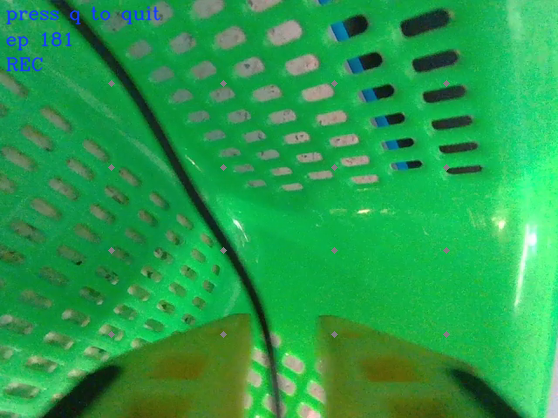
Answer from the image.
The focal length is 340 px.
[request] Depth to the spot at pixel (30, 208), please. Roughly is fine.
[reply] 8 cm
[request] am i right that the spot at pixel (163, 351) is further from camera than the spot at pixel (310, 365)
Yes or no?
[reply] no
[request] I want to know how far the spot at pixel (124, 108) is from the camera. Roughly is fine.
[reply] 9 cm
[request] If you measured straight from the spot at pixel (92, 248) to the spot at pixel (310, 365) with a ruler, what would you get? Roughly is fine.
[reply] 8 cm
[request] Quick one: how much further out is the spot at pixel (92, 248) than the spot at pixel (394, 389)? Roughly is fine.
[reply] 4 cm
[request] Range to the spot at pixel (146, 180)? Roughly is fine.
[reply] 10 cm
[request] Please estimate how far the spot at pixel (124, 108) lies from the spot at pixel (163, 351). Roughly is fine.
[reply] 6 cm
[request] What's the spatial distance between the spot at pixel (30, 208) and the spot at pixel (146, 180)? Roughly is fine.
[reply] 3 cm
